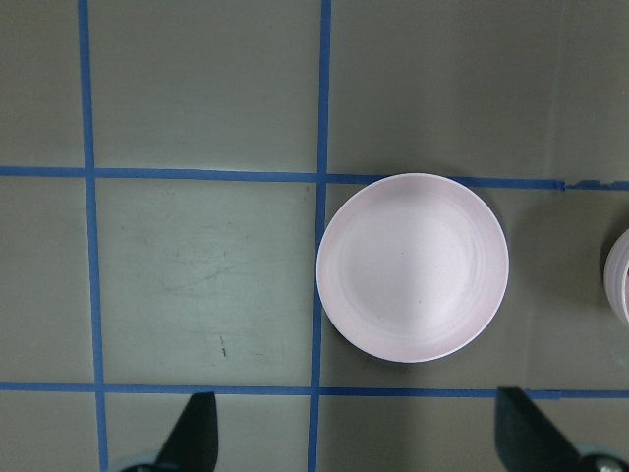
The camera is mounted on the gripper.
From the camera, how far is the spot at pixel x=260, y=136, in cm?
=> 47.2 cm
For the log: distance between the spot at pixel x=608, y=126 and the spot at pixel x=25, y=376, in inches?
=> 27.3 in
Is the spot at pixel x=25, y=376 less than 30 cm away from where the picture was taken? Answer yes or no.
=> no
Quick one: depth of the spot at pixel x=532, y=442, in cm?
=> 12.2 cm
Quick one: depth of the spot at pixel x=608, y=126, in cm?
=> 47.8 cm
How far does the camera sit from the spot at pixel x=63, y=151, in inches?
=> 18.5 in
